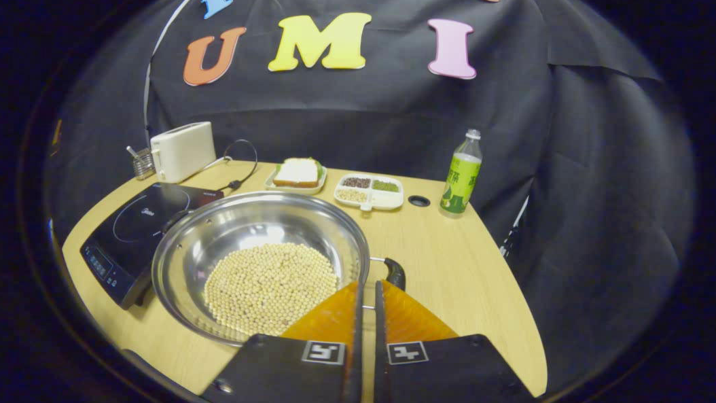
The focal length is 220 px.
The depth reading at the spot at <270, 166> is 64.4 centimeters.
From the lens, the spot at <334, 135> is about 73.6 centimeters away.
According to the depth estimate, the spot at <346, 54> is 59.8 centimeters from the camera.
